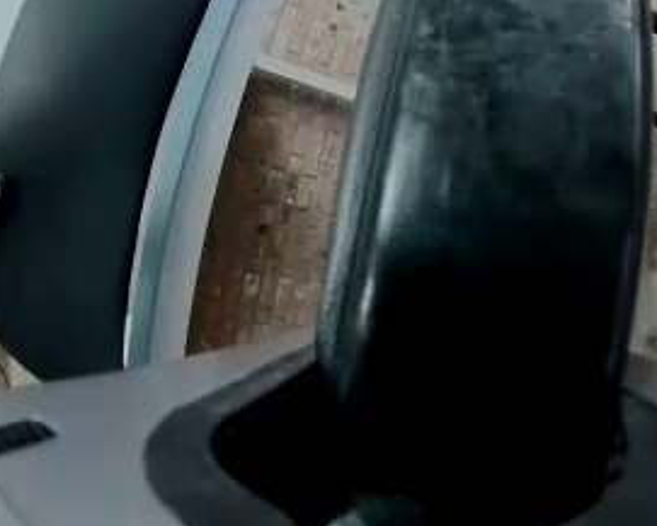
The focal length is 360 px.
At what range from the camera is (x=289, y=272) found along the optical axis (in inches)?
56.04

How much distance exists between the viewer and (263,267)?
1391 millimetres

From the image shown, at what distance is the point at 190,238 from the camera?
1.704 ft

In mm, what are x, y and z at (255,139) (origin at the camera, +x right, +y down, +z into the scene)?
(-272, -427, 1282)

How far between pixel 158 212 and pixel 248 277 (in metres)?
0.91

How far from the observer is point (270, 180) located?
52.32 inches

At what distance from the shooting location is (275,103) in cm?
126.6

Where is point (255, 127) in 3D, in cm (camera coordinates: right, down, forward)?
(-27.5, -46.9, 127.1)

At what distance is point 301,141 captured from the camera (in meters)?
1.33

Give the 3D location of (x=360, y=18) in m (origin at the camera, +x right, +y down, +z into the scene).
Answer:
(0.089, -0.974, 1.261)

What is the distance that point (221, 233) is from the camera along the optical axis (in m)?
1.33

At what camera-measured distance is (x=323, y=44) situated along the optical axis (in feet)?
4.11

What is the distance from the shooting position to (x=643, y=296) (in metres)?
0.52

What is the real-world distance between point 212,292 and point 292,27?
1.01 metres

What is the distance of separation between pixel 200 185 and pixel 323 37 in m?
1.06

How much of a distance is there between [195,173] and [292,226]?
2.918 ft
